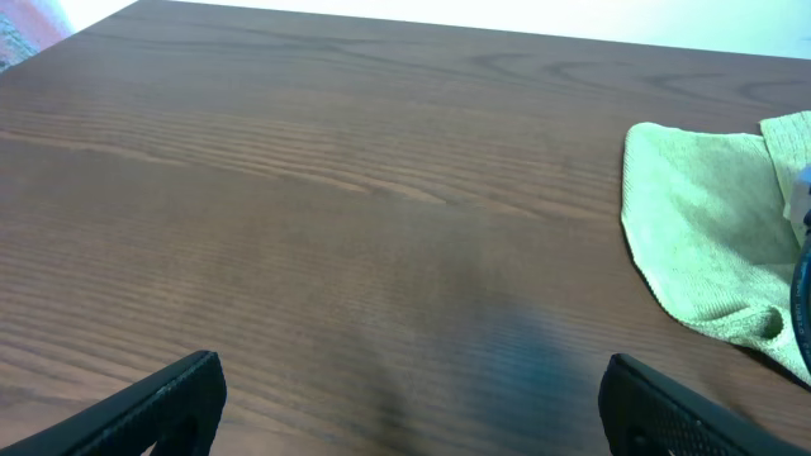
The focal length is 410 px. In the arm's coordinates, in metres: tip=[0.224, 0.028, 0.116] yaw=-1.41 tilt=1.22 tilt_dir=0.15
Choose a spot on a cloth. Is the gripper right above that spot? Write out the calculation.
Cloth: pixel (714, 240)
Going straight down, the gripper lands: below the picture
Error right in the picture ≈ 0.221 m
Error up in the picture ≈ 0.155 m
Picture right, in the arm's axes = (cos(yaw), sin(yaw)) = (cos(-1.41), sin(-1.41)) = (0.160, -0.987)
Picture up, in the arm's axes = (-sin(yaw), cos(yaw)) = (0.987, 0.160)
Move = error right × picture right + error up × picture up = 0.221 × (0.160, -0.987) + 0.155 × (0.987, 0.160) = (0.188, -0.193) m
Target = tip + move = (0.224, 0.028) + (0.188, -0.193) = (0.412, -0.165) m
Length of the move = √(0.188² + (-0.193)²) = 0.269 m
Lined up (within 0.02 m)? 0.269 ≥ 0.02, so no
